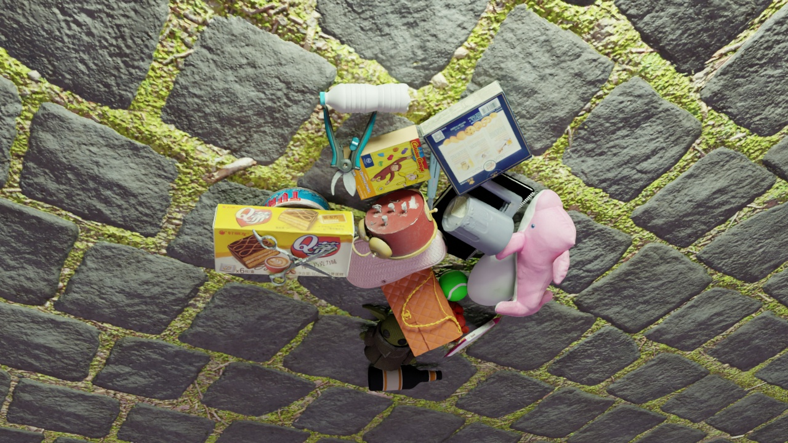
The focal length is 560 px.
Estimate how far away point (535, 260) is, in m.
1.009
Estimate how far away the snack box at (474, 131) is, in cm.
93.4
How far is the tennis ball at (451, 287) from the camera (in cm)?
117.2
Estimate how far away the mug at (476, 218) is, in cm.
102.4
